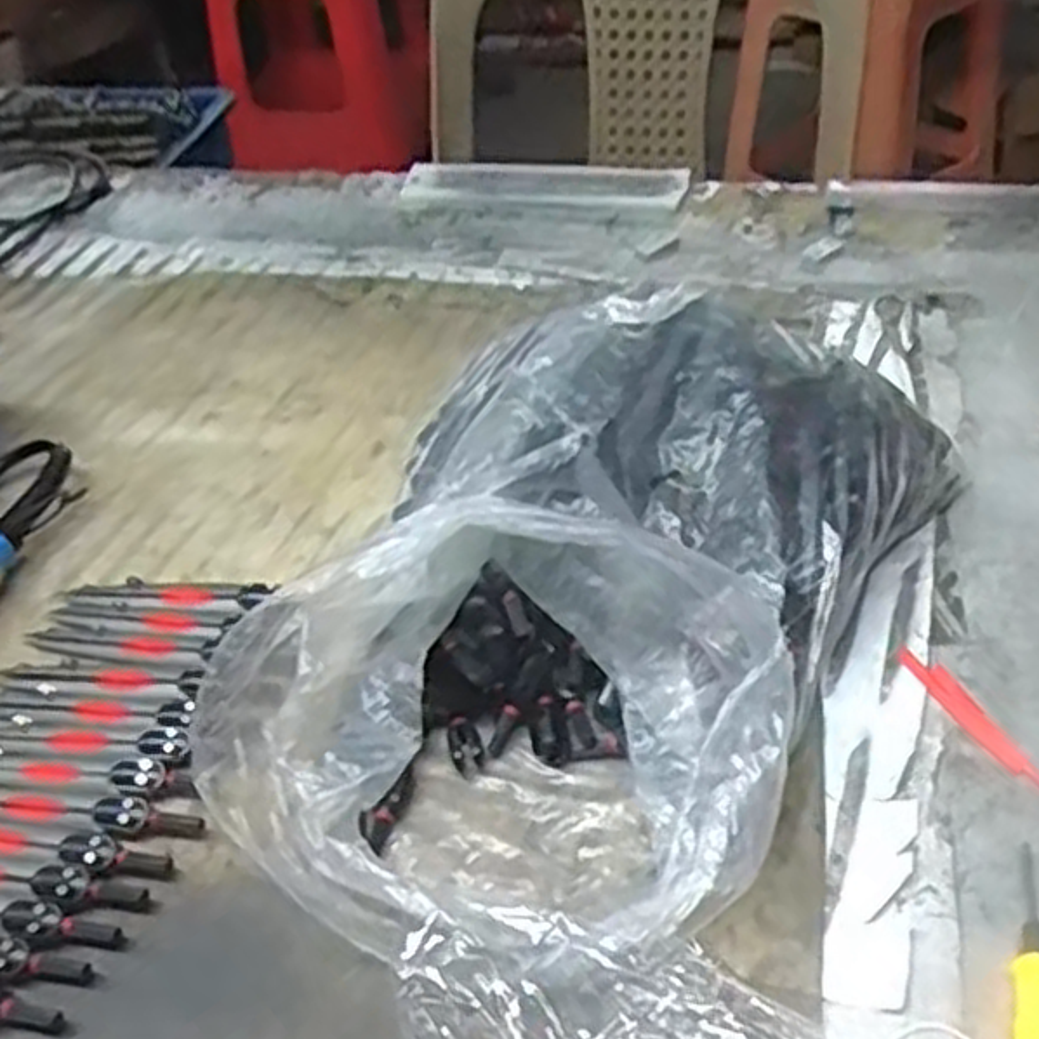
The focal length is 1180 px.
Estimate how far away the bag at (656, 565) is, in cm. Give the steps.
Opposite edges: (857, 364), (335, 932)
True span: about 30.1 cm
Span in pixels = sqrt((857 - 335)^2 + (932 - 364)^2) = 771 px
Distance from the camera = focal length * true span / span in pixels = 1180 * 30.1 / 771 = 46.1 cm
